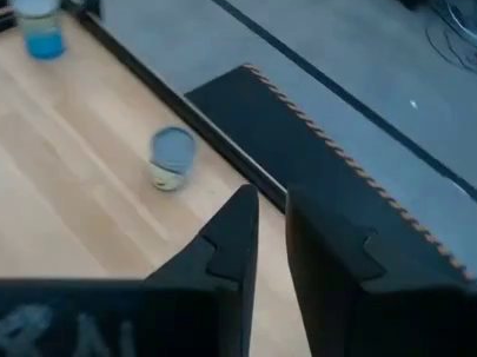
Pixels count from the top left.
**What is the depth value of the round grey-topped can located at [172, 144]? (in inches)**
In this image, the depth of the round grey-topped can located at [172, 144] is roughly 20.5 inches.

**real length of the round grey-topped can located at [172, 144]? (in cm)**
A ruler laid along the round grey-topped can located at [172, 144] would read about 9.3 centimetres.

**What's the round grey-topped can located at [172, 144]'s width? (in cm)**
For the round grey-topped can located at [172, 144], the width is 5.7 centimetres.

